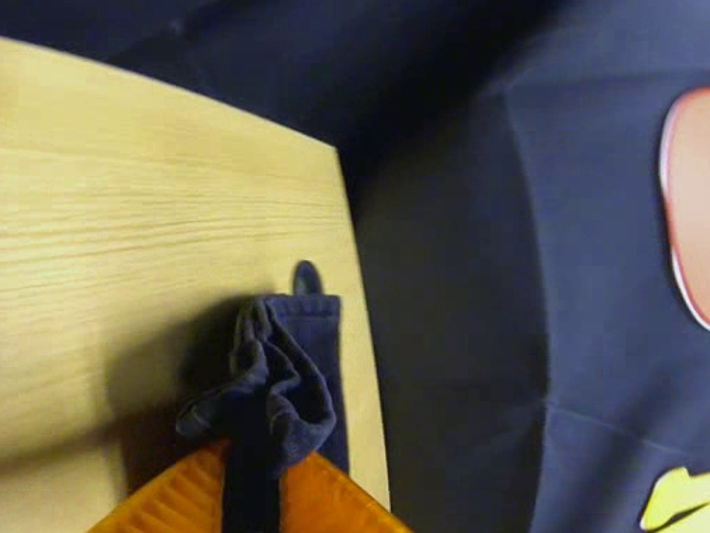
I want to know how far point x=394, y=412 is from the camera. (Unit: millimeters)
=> Roughly 459 mm
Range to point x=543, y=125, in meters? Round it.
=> Roughly 0.38 m
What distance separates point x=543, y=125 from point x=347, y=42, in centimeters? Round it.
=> Roughly 23 cm
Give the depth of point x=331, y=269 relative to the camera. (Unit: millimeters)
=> Roughly 387 mm
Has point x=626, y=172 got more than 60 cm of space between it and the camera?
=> No
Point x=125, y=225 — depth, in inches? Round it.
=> Roughly 7 in
